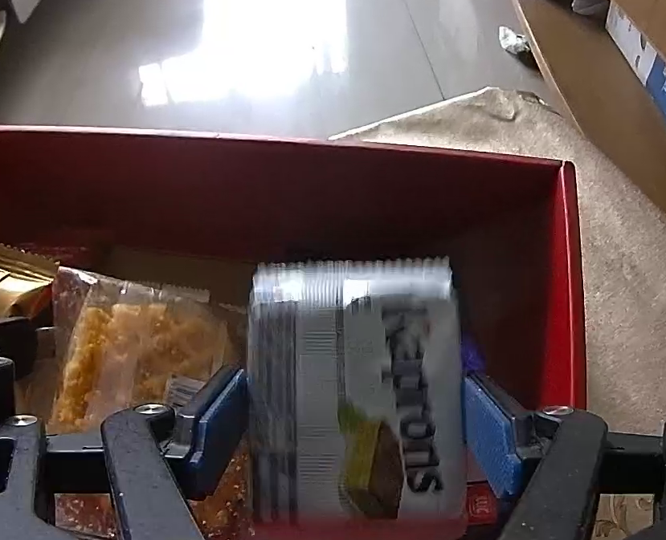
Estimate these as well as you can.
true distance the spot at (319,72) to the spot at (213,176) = 26.1 inches.
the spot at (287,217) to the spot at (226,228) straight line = 1.2 inches.
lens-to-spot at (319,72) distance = 33.3 inches.
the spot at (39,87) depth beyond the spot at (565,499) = 32.3 inches.
